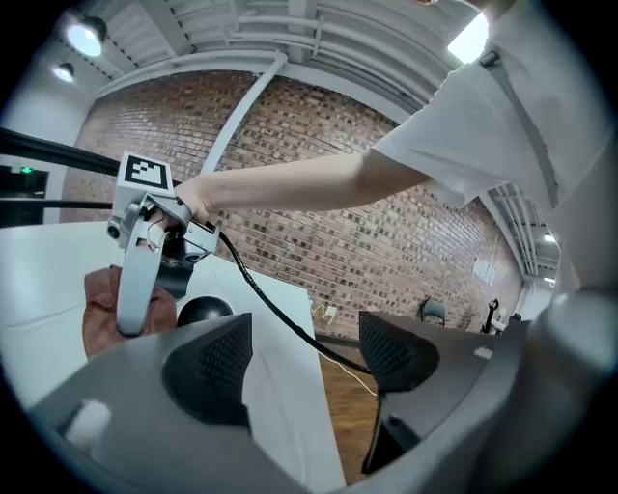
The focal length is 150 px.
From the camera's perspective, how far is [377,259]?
124.2 cm

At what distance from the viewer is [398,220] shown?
4.008ft

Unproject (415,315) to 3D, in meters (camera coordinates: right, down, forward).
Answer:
(1.243, 0.829, 1.378)

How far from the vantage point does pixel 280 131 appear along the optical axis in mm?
1045

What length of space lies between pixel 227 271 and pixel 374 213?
1.181 m

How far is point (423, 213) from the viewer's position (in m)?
1.239

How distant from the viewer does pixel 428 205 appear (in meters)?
1.235

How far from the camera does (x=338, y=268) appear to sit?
1.220m

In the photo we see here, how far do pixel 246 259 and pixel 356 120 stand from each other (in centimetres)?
159.2

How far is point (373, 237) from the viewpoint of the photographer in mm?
1217

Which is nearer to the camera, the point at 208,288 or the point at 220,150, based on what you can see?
the point at 208,288

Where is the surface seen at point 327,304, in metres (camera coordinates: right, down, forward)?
(0.172, 0.544, 1.250)

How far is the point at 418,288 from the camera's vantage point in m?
1.330

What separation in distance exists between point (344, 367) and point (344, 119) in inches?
86.22

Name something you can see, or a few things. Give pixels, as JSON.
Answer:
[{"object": "cloth", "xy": [98, 310]}]

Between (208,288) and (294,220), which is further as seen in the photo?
(294,220)

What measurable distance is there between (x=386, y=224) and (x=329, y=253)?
0.583m
